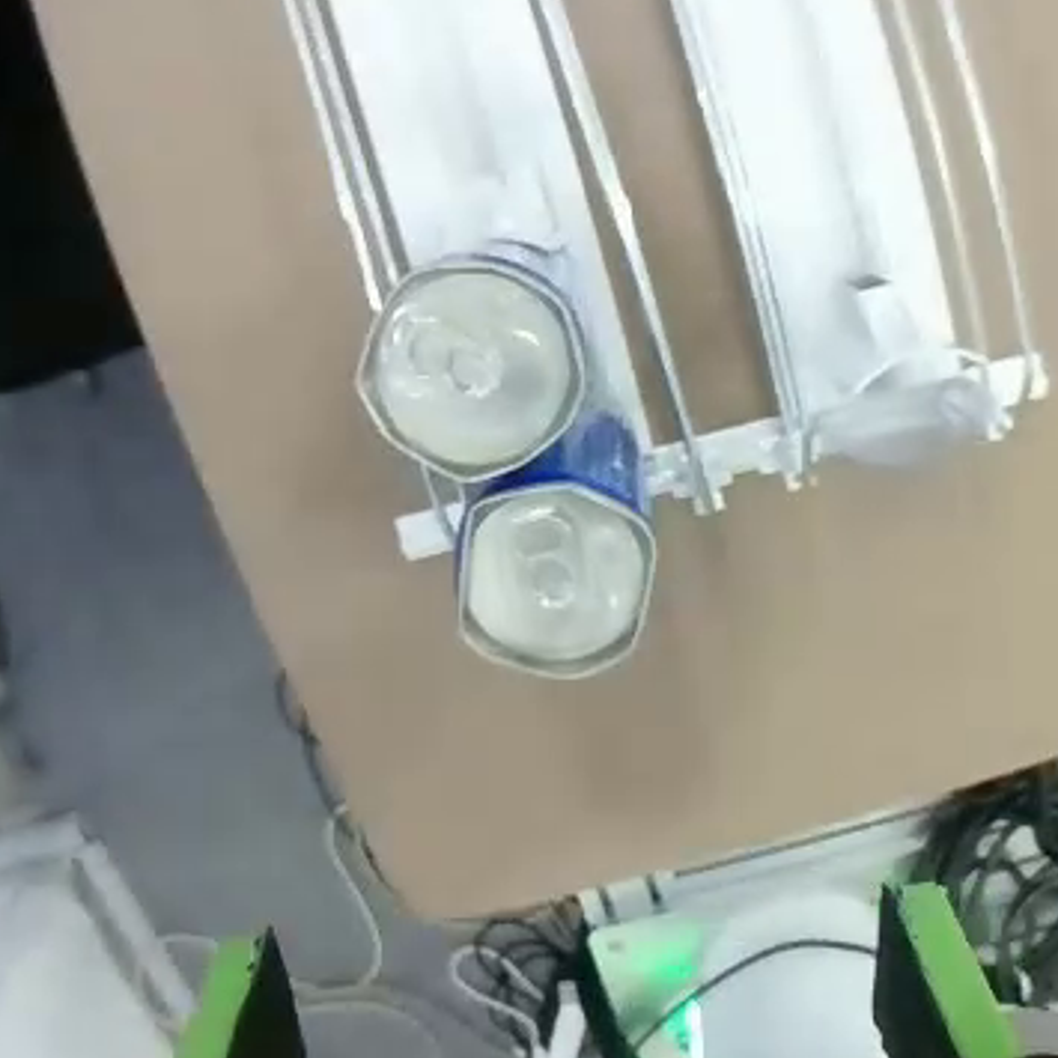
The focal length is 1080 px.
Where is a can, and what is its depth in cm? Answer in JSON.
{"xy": [472, 347], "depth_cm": 23.8}
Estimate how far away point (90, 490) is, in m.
1.341
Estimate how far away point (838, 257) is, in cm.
35.1
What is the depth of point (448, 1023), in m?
1.680
